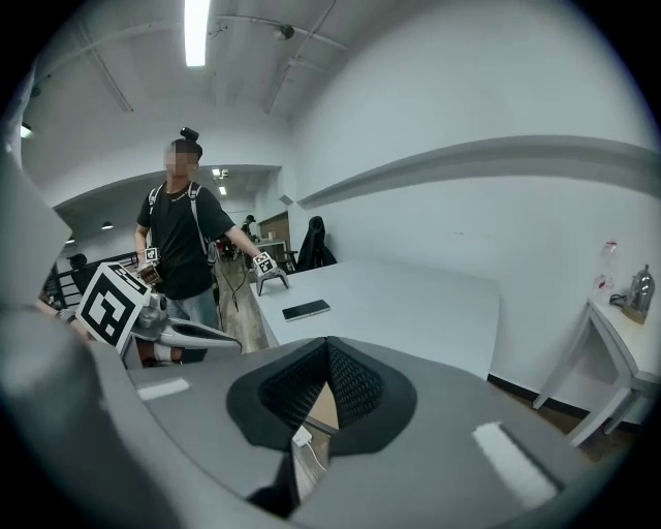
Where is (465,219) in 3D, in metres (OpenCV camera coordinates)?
(0.824, -0.263, 0.760)

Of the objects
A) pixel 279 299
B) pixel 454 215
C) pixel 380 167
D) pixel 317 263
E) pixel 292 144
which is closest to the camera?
pixel 279 299

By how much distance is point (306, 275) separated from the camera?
37.82 inches

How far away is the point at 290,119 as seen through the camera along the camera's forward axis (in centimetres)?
220.4

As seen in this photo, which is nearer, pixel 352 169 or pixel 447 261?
pixel 447 261

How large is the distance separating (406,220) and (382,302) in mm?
835

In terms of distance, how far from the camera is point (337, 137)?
1368 millimetres

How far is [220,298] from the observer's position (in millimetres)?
2316

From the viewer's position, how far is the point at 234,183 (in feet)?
16.262

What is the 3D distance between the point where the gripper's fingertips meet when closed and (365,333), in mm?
347

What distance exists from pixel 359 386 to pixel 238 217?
685.9 cm

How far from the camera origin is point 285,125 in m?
2.216

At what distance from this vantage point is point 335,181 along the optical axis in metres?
1.540

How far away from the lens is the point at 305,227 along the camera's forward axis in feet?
8.514

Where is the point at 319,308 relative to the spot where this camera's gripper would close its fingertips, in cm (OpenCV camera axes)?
(-3.2, 11.1, 43.3)

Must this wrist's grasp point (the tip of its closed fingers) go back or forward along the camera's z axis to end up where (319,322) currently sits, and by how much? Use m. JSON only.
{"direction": "forward", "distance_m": 0.361}

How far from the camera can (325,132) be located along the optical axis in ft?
4.914

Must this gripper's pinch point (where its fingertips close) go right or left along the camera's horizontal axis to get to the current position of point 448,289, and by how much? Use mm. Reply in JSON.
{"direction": "right", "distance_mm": 542}

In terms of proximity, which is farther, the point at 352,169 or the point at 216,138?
the point at 216,138

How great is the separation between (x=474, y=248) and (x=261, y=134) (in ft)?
10.419

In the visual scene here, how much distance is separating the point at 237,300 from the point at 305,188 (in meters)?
2.057

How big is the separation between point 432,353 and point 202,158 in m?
3.117

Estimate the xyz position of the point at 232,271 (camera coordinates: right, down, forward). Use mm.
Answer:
(-2746, 249, 3955)

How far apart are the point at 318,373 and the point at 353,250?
5.493 feet

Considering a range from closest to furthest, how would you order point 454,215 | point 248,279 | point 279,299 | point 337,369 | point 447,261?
point 337,369 < point 279,299 < point 454,215 < point 447,261 < point 248,279

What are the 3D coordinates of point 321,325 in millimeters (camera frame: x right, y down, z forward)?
(-27, 193, 452)
